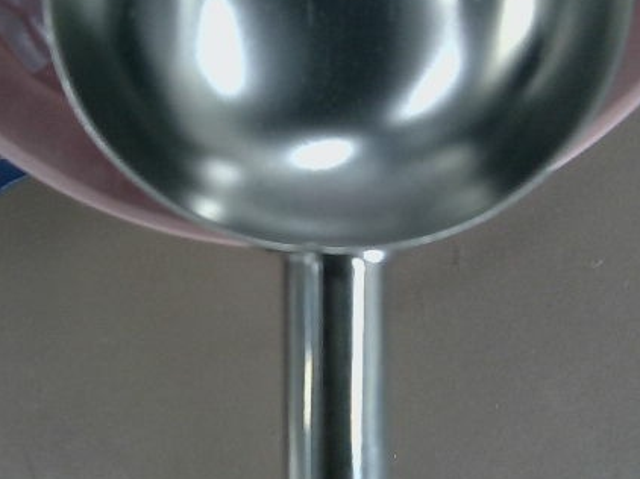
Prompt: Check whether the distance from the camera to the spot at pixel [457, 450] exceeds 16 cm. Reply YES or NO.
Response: YES

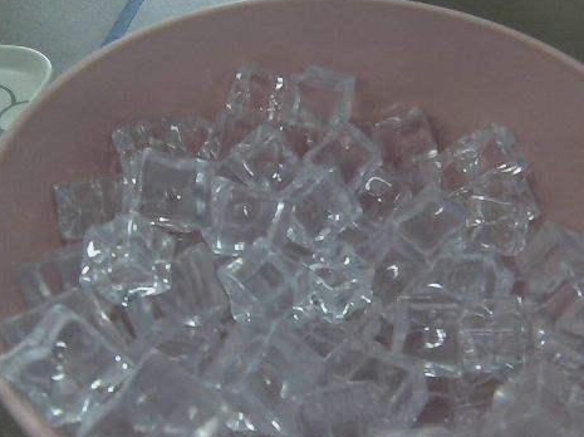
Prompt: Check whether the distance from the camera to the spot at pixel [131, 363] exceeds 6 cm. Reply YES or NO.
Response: YES

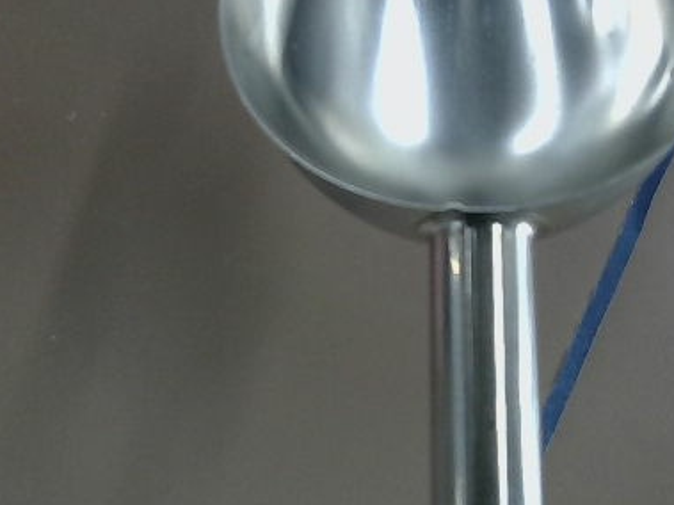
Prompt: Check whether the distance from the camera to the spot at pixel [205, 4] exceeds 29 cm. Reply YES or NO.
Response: YES

